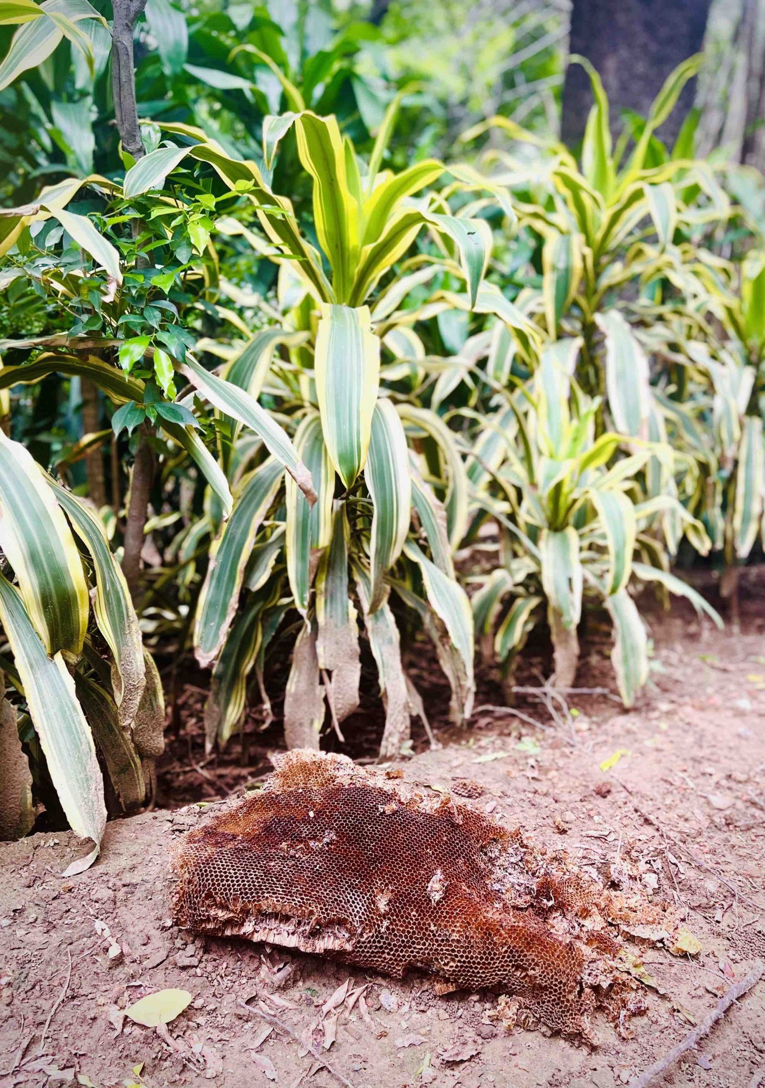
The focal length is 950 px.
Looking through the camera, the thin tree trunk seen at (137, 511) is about 113.7 centimeters away.
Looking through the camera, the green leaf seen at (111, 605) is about 95.6 centimeters away.
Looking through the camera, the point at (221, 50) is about 147.1 centimeters away.
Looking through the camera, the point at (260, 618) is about 116.8 centimeters away.
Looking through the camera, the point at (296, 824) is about 89.6 centimeters away.
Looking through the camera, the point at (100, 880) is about 88.4 centimeters away.
